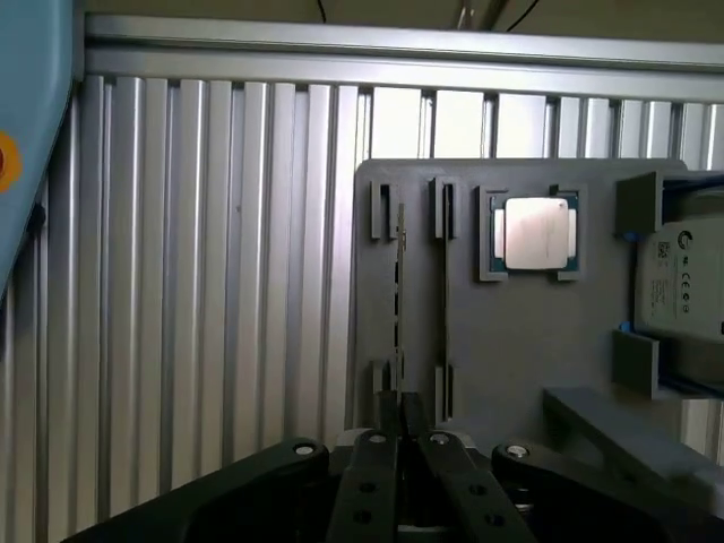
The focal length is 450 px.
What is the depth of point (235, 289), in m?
0.284
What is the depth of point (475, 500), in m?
0.079
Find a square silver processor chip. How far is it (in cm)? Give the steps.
Position in the image: (536, 221)
Edges: (537, 198), (537, 268)
Span in the image = 268 − 198 = 70 px
Actual span ≈ 4.1 cm
Depth = focal length × actual span / span in the image = 450 × 4.1 / 70 = 26.4 cm
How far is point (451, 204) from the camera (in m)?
0.255
